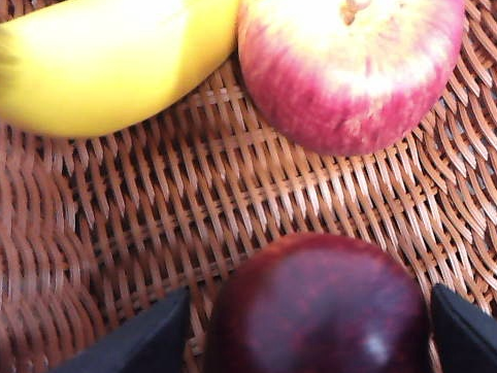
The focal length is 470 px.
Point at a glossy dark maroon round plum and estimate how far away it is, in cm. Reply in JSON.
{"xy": [320, 335], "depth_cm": 10.1}
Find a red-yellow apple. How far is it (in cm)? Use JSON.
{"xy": [351, 37], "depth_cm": 12.7}
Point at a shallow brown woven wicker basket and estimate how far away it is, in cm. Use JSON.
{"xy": [315, 207], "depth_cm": 17.6}
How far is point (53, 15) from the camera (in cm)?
12.1
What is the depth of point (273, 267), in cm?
11.0
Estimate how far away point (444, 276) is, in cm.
17.5
